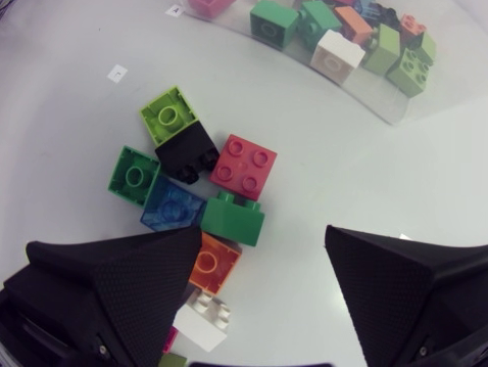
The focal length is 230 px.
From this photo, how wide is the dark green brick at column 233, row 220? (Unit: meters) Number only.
0.019

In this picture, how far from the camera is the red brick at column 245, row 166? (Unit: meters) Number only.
0.136

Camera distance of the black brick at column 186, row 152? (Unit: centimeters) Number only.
12.3

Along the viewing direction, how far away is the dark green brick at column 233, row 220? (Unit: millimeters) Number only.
120

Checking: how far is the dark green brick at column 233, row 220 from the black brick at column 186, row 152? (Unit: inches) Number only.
1.8

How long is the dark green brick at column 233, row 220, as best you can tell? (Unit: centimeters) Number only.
3.1

